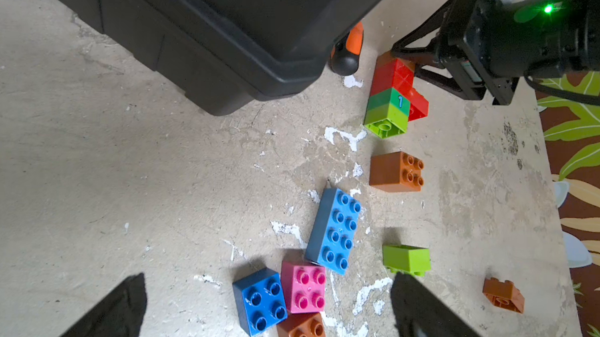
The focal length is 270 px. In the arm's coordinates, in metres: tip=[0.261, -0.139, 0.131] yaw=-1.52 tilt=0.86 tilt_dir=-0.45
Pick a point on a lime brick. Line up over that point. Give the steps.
Lime brick: pixel (406, 258)
Going straight down, the gripper lands at: (193, 252)
Gap right in the picture ≈ 0.199 m
Gap up in the picture ≈ -0.014 m
Picture right, in the arm's axes = (cos(yaw), sin(yaw)) = (cos(-1.52), sin(-1.52)) = (0.051, -0.999)
Picture up, in the arm's axes = (-sin(yaw), cos(yaw)) = (0.999, 0.051)
Move = gap right × picture right + gap up × picture up = 0.199 × (0.051, -0.999) + (-0.014) × (0.999, 0.051) = (-0.004, -0.200) m
New position = tip + move = (0.261, -0.139) + (-0.004, -0.200) = (0.257, -0.339) m
Distance to move = √((-0.004)² + (-0.200)²) = 0.200 m
Lined up before the move (within 0.02 m)? 0.200 ≥ 0.02, so no
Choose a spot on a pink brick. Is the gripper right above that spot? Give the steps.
Pink brick: pixel (303, 287)
Going straight down, the gripper lands at: (193, 252)
Gap right in the picture ≈ 0.084 m
Gap up in the picture ≈ -0.027 m
Picture right, in the arm's axes = (cos(yaw), sin(yaw)) = (cos(-1.52), sin(-1.52)) = (0.051, -0.999)
Picture up, in the arm's axes = (-sin(yaw), cos(yaw)) = (0.999, 0.051)
Move = gap right × picture right + gap up × picture up = 0.084 × (0.051, -0.999) + (-0.027) × (0.999, 0.051) = (-0.023, -0.085) m
New position = tip + move = (0.261, -0.139) + (-0.023, -0.085) = (0.238, -0.224) m
Distance to move = √((-0.023)² + (-0.085)²) = 0.088 m
Lined up (within 0.02 m)? 0.088 ≥ 0.02, so no
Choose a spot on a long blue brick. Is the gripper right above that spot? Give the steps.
Long blue brick: pixel (335, 229)
Going straight down, the gripper lands at: (193, 252)
Gap right in the picture ≈ 0.119 m
Gap up in the picture ≈ 0.013 m
Picture right, in the arm's axes = (cos(yaw), sin(yaw)) = (cos(-1.52), sin(-1.52)) = (0.051, -0.999)
Picture up, in the arm's axes = (-sin(yaw), cos(yaw)) = (0.999, 0.051)
Move = gap right × picture right + gap up × picture up = 0.119 × (0.051, -0.999) + 0.013 × (0.999, 0.051) = (0.019, -0.118) m
New position = tip + move = (0.261, -0.139) + (0.019, -0.118) = (0.280, -0.257) m
Distance to move = √(0.019² + (-0.118)²) = 0.120 m
Lined up (within 0.02 m)? 0.120 ≥ 0.02, so no
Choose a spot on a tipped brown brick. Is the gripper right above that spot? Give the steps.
Tipped brown brick: pixel (504, 294)
Going straight down, the gripper lands at: (193, 252)
Gap right in the picture ≈ 0.389 m
Gap up in the picture ≈ -0.067 m
Picture right, in the arm's axes = (cos(yaw), sin(yaw)) = (cos(-1.52), sin(-1.52)) = (0.051, -0.999)
Picture up, in the arm's axes = (-sin(yaw), cos(yaw)) = (0.999, 0.051)
Move = gap right × picture right + gap up × picture up = 0.389 × (0.051, -0.999) + (-0.067) × (0.999, 0.051) = (-0.047, -0.392) m
New position = tip + move = (0.261, -0.139) + (-0.047, -0.392) = (0.214, -0.531) m
Distance to move = √((-0.047)² + (-0.392)²) = 0.395 m
Lined up (within 0.02 m)? 0.395 ≥ 0.02, so no
